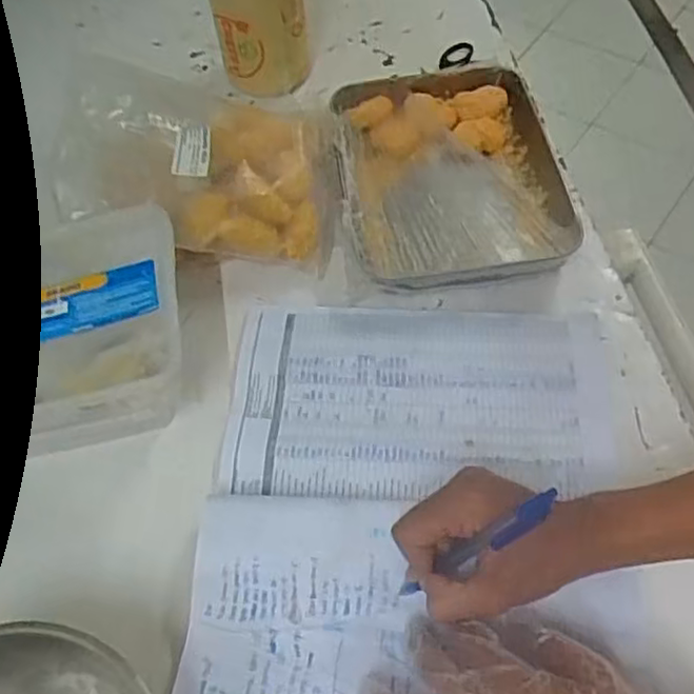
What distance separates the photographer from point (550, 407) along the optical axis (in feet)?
1.833

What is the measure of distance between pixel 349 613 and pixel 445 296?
27.4 centimetres

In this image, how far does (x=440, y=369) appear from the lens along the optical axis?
580mm

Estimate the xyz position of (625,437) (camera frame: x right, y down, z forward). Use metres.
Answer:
(0.213, 0.069, 0.550)

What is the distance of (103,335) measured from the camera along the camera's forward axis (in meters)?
0.512

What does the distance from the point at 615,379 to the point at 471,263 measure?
0.490 ft

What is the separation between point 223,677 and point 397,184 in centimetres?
43.4

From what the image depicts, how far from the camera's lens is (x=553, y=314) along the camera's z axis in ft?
1.994

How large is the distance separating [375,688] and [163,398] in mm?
241

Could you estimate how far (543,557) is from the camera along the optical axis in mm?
426

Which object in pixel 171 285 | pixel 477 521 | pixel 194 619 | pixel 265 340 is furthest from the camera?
pixel 265 340

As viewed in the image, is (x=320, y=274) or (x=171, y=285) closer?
(x=171, y=285)

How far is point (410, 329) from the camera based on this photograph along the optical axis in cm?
60.3

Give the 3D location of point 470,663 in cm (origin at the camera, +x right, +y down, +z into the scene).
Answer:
(7.0, 18.1, 41.0)

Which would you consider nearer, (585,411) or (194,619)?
(194,619)

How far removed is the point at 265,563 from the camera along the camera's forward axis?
0.484m

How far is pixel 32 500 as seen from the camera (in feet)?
1.849

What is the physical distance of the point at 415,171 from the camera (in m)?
0.686

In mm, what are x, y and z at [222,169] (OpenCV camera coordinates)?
(-109, -156, 626)

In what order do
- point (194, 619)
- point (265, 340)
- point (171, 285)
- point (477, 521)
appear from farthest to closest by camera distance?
point (265, 340) → point (171, 285) → point (194, 619) → point (477, 521)

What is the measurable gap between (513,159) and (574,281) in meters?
0.155

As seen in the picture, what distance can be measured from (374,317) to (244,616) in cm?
26.3
